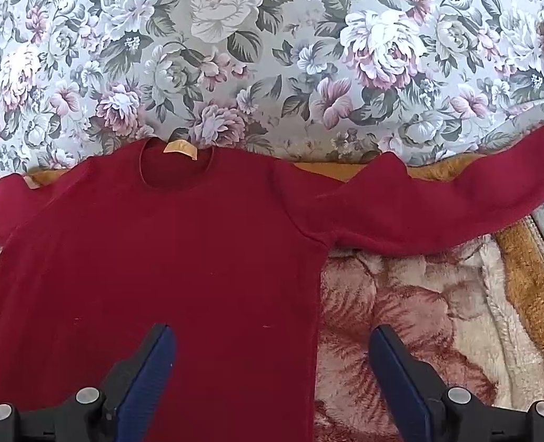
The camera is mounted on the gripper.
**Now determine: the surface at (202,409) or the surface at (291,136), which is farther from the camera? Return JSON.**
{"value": "surface at (291,136)"}

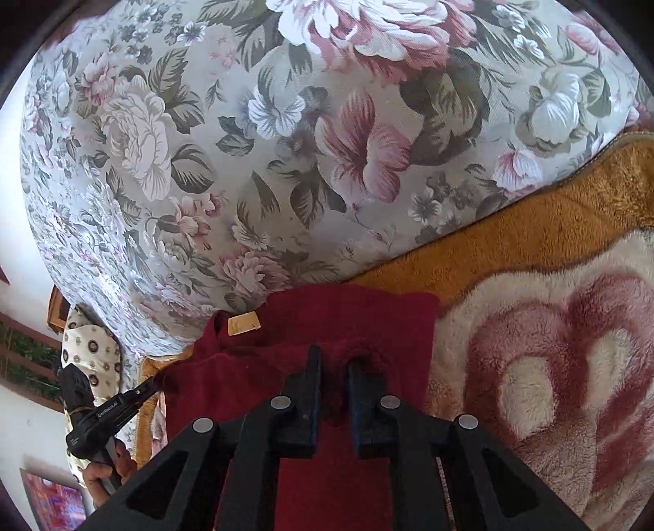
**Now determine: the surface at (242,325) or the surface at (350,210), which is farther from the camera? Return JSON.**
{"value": "surface at (242,325)"}

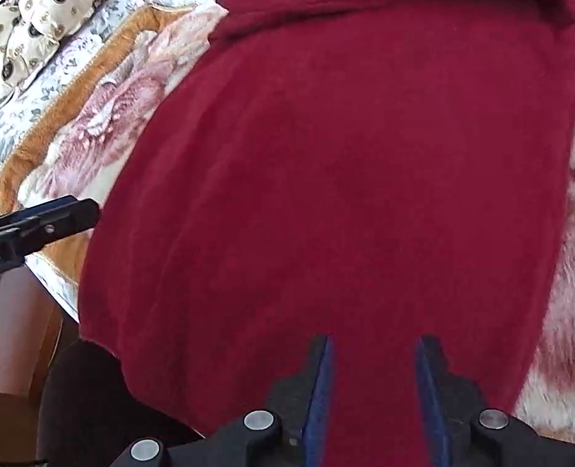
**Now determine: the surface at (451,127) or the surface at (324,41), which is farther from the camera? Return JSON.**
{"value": "surface at (324,41)"}

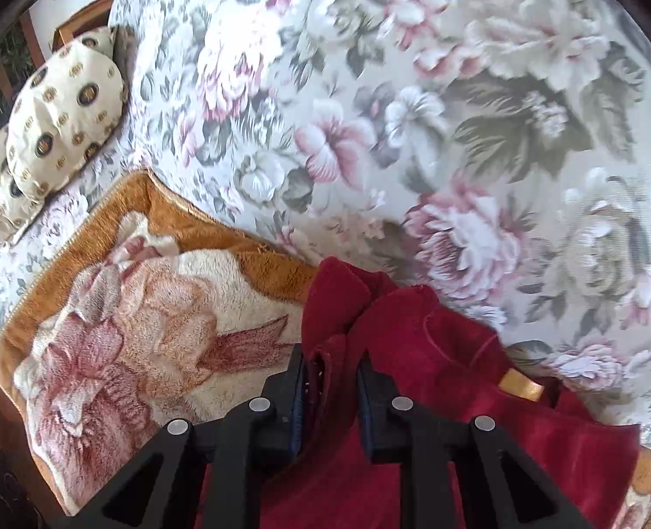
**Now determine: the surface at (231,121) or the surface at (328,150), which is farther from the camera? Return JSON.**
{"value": "surface at (231,121)"}

